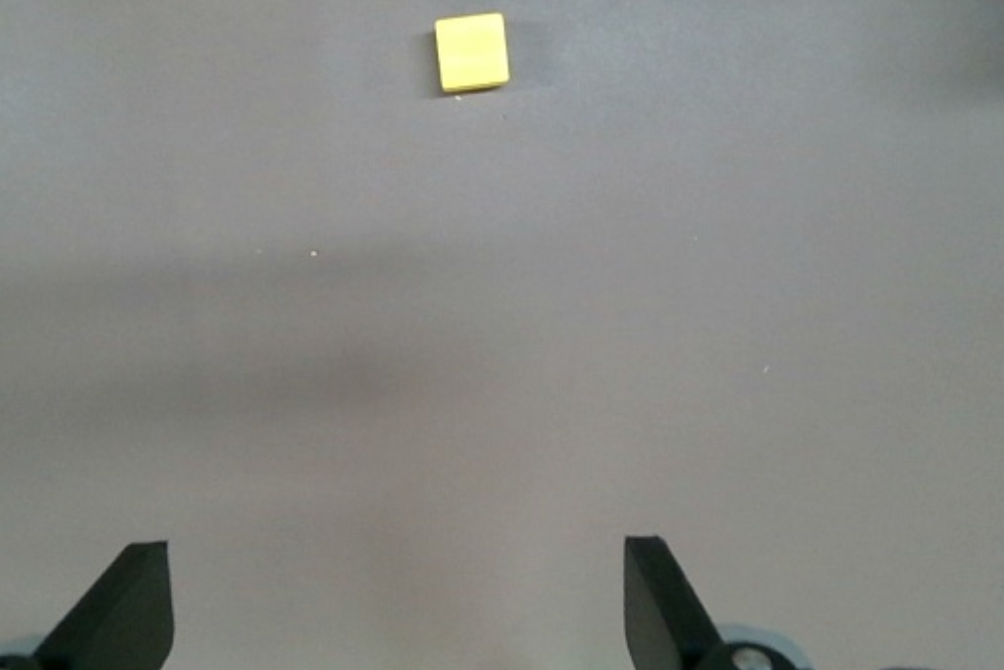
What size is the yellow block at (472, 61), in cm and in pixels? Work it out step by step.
Physical size: about 5.1 cm
Endpoints: (468, 17), (476, 89)
Size in pixels = sqrt((476 - 468)^2 + (89 - 17)^2) = 72 px
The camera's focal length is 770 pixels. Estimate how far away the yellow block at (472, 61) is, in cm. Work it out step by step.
Depth = focal length * physical size / size in pixels = 770 * 5.1 / 72 = 54.5 cm
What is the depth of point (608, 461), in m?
0.665
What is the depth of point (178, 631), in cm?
70.2
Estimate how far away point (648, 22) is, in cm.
59.9
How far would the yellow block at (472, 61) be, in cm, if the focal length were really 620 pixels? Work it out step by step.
Depth = focal length * physical size / size in pixels = 620 * 5.1 / 72 = 43.9 cm
